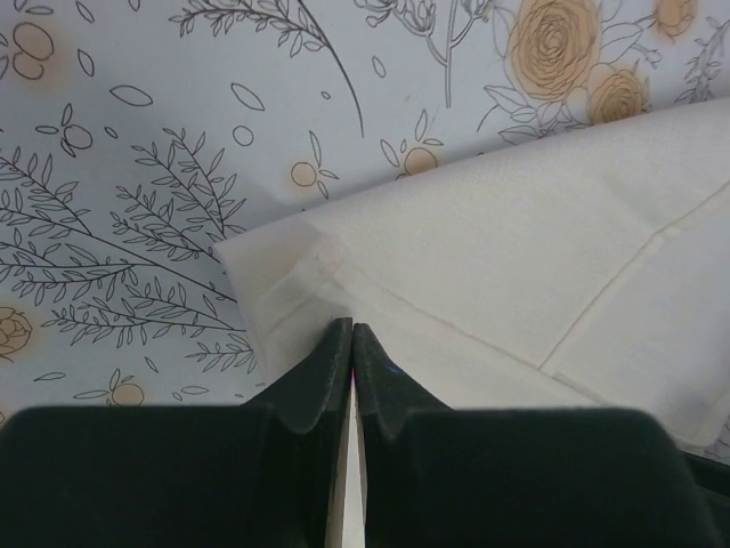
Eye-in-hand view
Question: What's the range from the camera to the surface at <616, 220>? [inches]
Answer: ~7.2 in.

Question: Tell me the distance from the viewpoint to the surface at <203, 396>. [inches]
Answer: ~6.4 in.

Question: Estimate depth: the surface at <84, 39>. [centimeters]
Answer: ~11.7 cm.

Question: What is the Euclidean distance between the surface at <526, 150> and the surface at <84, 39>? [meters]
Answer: ~0.140 m.

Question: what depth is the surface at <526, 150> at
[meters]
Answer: ~0.159 m.

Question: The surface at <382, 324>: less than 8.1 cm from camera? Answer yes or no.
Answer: No.

